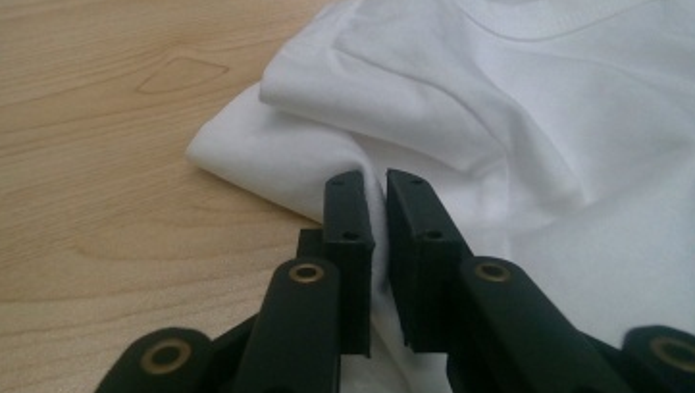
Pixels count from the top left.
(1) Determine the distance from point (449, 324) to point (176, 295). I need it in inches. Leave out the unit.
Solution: 2.7
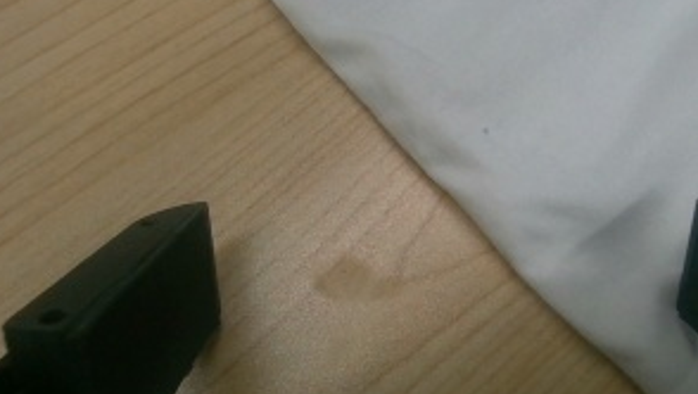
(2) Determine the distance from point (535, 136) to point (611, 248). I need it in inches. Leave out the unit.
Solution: 1.1
